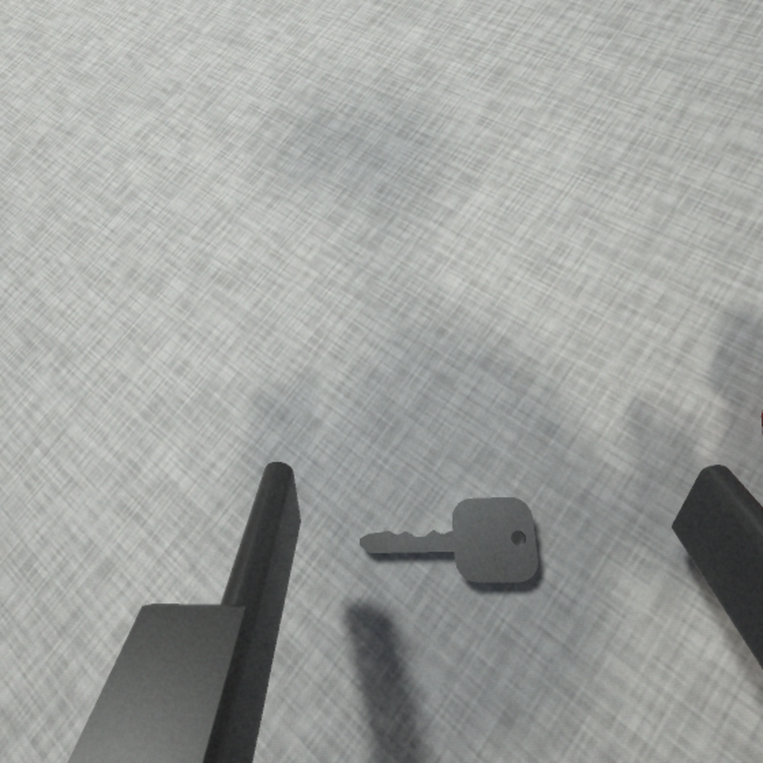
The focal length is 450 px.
How far does the TCP still need to travel forward to reach the level of the surface at (87,244)? Tell me briefly. -> Roughly 0.114 meters.
Moving forward 0.02 meters along where it's aimed, does the hand stay short of the surface at (533,418)? -> Yes
Quick one: fingertip distance to the key? Answer in a sentence. -> I'd put it at 0.024 meters.
